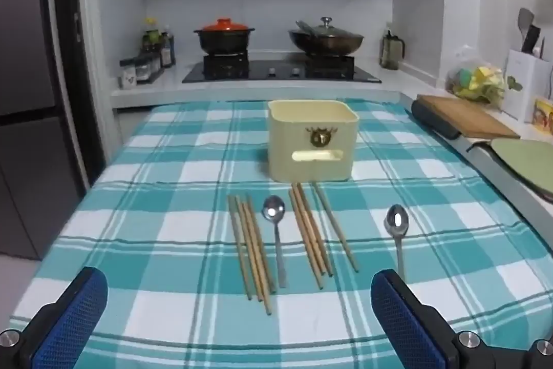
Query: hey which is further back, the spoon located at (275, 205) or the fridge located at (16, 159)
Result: The fridge
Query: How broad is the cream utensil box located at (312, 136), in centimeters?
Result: ~16.0 cm
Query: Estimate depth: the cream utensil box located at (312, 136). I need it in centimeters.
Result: ~53.9 cm
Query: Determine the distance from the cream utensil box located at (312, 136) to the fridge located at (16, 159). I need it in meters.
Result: ~1.187 m
